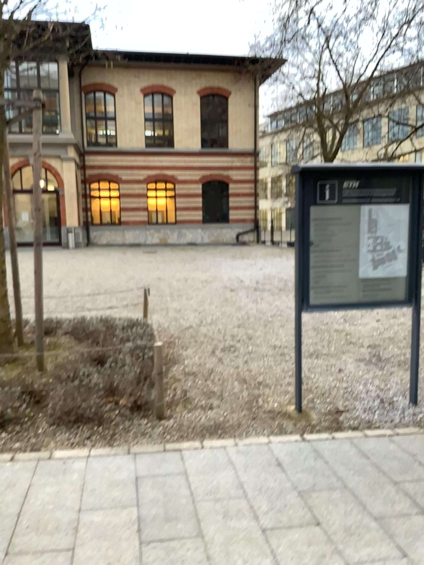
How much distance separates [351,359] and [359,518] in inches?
101

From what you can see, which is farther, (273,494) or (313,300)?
(313,300)

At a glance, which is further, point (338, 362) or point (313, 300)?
point (338, 362)

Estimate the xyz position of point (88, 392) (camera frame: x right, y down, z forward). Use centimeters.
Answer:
(-101, 96, 388)

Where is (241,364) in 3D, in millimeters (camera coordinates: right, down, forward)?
(302, 896, 4816)

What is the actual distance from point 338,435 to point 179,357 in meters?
1.97

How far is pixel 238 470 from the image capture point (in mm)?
2898

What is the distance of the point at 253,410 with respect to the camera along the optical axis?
3820 millimetres

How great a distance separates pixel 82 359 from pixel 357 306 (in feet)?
8.56

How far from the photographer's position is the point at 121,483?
272 centimetres

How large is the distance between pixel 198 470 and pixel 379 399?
1.92 meters

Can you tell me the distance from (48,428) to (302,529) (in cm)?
197

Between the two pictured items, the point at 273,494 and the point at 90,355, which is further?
the point at 90,355

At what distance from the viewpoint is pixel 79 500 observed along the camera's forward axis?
2.53 meters

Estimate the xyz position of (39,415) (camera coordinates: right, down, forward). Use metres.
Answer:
(-1.30, 1.05, 3.59)

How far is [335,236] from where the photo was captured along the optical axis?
3795mm

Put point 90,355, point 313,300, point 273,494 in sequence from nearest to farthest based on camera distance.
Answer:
point 273,494 → point 313,300 → point 90,355

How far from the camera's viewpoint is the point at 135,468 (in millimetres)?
2900

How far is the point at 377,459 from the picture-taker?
309 centimetres

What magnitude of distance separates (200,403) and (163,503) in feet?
4.60

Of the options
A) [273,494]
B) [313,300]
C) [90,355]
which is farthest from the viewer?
[90,355]

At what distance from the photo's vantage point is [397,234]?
3855mm

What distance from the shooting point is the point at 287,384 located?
440 cm
